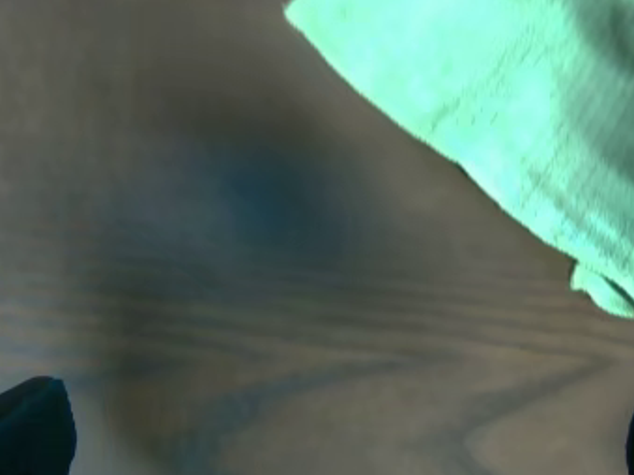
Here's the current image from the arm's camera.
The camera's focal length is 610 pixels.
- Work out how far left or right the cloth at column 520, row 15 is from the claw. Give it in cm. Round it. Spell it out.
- right eleven centimetres
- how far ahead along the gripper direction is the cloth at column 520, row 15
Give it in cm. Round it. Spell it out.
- thirty-one centimetres
